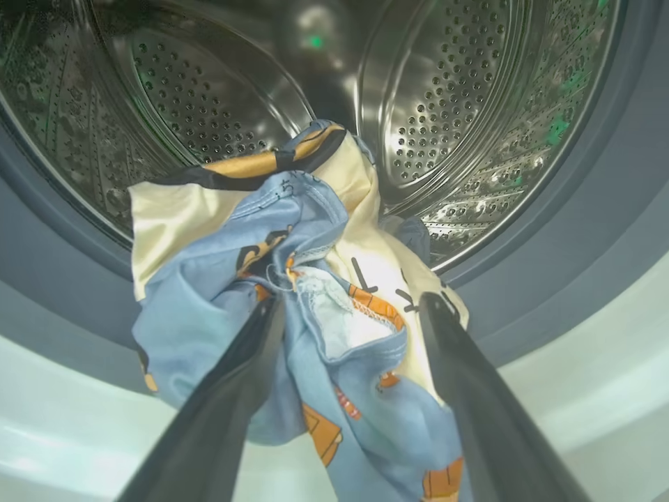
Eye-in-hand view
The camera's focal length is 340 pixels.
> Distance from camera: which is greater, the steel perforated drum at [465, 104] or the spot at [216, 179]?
steel perforated drum at [465, 104]
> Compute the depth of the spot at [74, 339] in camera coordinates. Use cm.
15.7
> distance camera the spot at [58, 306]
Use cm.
15.5
